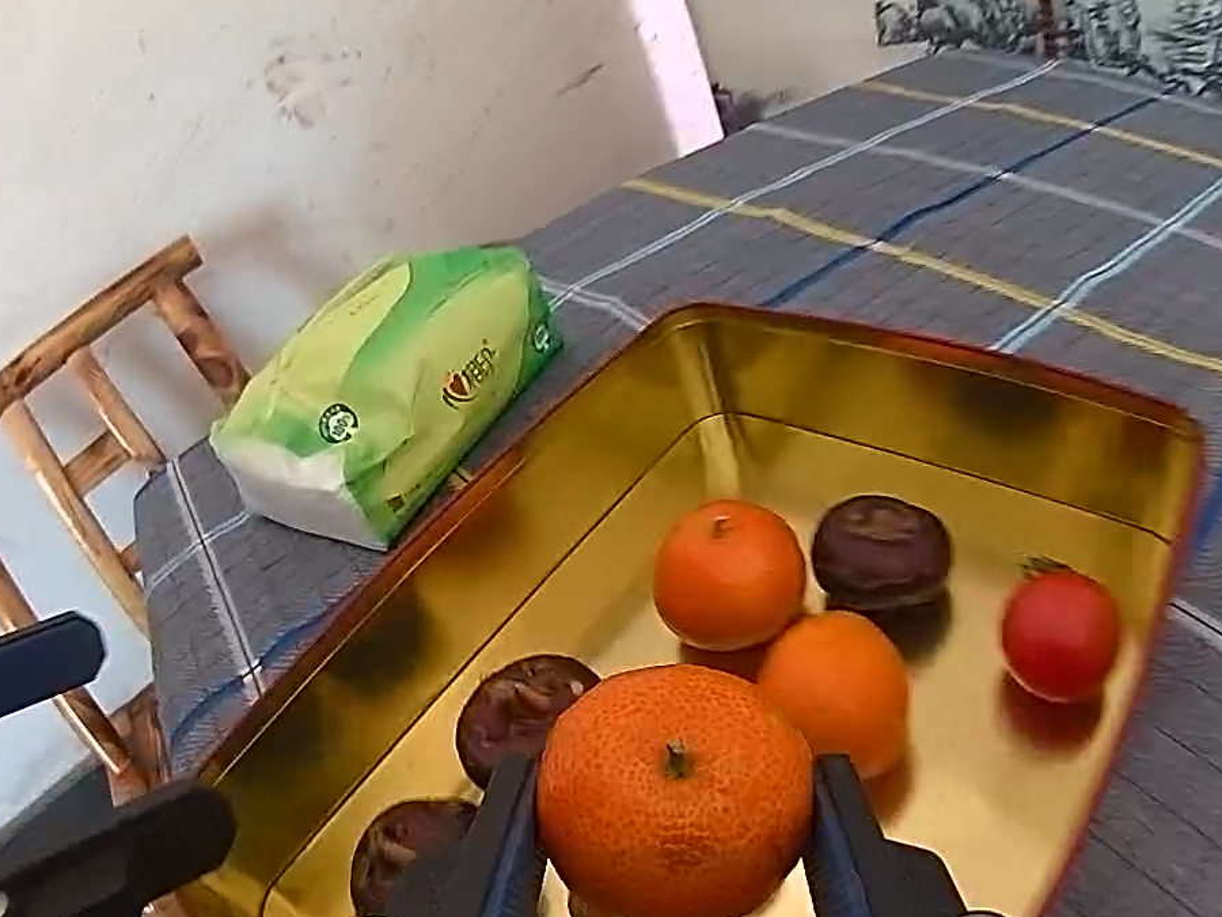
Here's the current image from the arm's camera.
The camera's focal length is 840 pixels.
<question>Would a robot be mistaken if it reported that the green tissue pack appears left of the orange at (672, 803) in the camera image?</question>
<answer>No.</answer>
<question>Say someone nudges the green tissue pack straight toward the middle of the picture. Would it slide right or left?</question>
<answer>Right.</answer>
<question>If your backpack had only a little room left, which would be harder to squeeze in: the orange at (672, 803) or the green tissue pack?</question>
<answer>The green tissue pack.</answer>
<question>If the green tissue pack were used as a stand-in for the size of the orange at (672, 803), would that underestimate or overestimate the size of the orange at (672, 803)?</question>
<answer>Overestimate.</answer>
